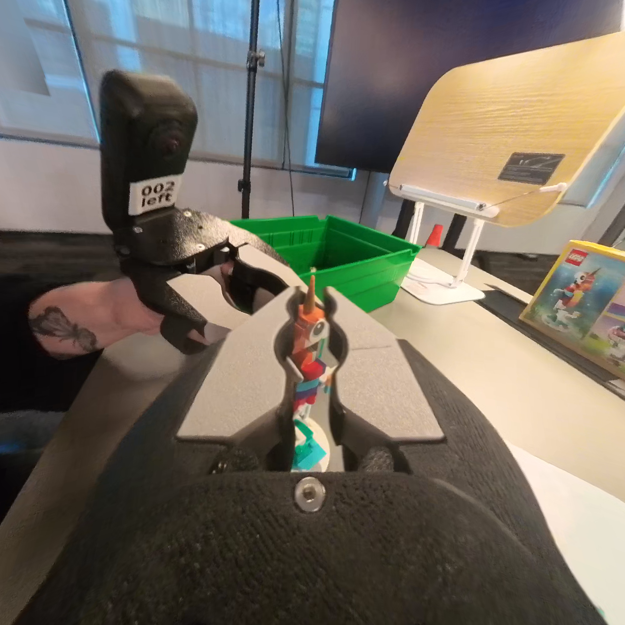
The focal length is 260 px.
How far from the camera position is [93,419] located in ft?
0.702

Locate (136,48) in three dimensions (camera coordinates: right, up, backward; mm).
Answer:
(-1315, 1971, -1959)

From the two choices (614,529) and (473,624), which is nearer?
(473,624)

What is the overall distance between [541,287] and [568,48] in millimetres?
329

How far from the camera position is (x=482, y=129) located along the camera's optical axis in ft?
1.454

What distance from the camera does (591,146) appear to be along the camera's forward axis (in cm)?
32.9

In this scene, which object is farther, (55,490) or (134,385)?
(134,385)

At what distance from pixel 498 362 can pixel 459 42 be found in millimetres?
1566

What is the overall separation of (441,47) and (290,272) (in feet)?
5.289

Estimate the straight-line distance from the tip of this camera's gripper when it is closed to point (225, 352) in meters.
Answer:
0.075

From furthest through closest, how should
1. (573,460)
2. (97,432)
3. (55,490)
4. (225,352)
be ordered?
(573,460), (97,432), (55,490), (225,352)

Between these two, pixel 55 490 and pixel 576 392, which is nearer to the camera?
pixel 55 490

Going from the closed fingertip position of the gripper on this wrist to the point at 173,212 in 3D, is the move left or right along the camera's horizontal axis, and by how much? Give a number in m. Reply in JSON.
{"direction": "left", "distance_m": 0.106}

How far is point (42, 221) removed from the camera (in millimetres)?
2299

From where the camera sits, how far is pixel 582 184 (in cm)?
355.9

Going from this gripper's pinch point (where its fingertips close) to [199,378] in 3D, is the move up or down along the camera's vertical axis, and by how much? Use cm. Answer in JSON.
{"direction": "down", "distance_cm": 3.4}

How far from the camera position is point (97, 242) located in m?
2.420

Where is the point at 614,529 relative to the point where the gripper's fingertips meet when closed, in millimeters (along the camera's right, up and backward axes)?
(207, -162, -26)

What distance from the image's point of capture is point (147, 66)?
2.029 metres

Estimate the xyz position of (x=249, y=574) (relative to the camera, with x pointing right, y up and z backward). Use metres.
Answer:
(-0.010, -0.041, -0.041)

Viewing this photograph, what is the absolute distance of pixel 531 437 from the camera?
252mm

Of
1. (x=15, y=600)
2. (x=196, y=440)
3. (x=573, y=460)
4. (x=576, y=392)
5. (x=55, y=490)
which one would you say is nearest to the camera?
(x=196, y=440)

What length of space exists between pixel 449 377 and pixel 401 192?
41.0 cm

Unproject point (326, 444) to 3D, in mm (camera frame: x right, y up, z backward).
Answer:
(12, -110, -217)

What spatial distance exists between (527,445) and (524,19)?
6.100 feet

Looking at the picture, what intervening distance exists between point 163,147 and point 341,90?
54.60 inches

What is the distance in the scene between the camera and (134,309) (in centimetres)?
20.3
